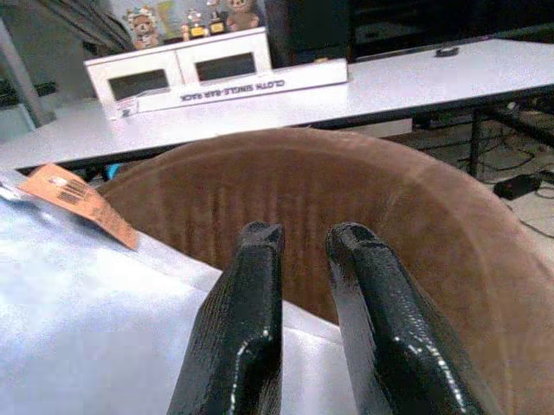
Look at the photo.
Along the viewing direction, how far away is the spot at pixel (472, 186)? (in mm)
It's about 465 mm away.
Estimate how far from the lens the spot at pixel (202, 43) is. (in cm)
Approximately 128.9 cm.
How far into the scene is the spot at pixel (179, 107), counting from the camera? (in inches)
42.9 in, roughly.
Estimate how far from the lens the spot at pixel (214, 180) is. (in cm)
The depth is 64.6 cm.
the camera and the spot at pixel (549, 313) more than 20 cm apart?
yep
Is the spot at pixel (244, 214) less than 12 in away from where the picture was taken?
nope
